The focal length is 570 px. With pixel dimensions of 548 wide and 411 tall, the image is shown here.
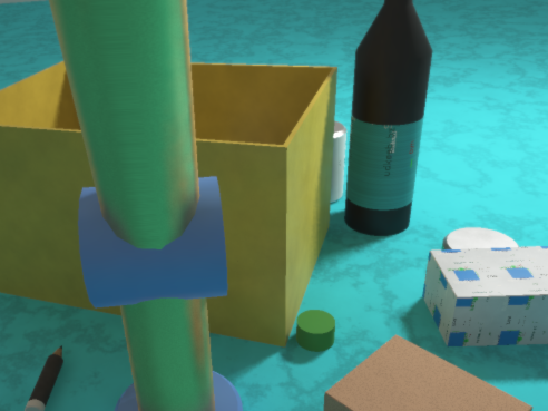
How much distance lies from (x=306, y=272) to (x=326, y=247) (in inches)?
3.94

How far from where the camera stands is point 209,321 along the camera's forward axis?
0.599 meters

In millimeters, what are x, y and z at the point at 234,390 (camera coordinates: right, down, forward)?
(-34, 161, 489)

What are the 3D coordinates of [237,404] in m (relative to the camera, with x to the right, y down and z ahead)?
(-0.030, 0.168, 0.473)

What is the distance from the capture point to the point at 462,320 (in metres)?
0.577

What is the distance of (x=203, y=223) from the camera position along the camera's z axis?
357 millimetres

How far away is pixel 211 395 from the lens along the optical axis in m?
0.451

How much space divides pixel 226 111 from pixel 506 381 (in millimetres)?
454

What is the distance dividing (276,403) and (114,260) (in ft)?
0.819

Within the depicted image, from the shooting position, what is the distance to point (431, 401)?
488mm

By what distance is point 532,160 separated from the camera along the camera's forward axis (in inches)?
39.31

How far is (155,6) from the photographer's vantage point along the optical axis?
0.251 meters

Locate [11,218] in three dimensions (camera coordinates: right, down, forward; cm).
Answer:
(-29.1, 1.4, 60.6)

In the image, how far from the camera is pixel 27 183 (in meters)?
0.577

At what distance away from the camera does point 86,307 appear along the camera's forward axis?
64.0 cm
